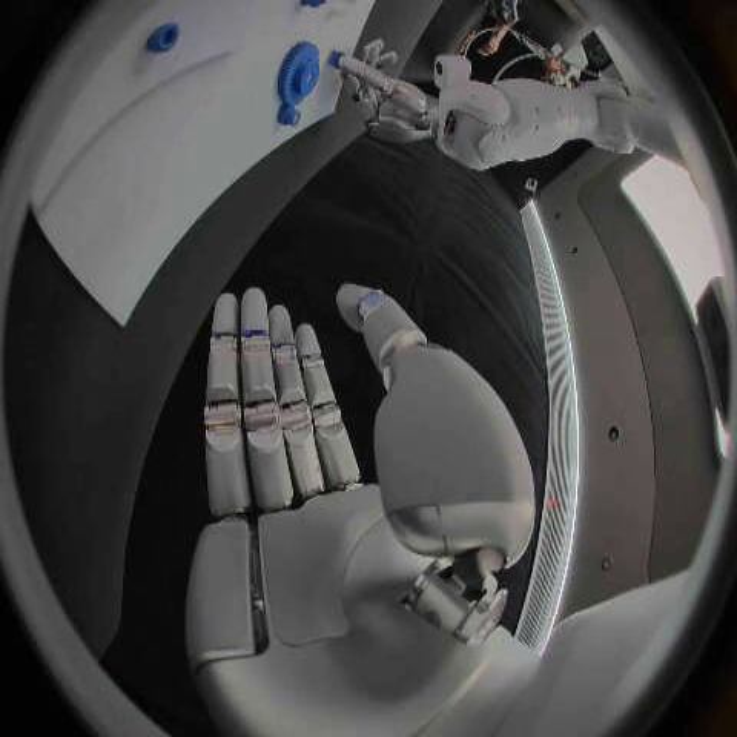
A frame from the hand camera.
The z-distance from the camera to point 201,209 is 14cm.
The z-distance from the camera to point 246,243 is 27cm.
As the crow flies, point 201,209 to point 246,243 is 13cm.
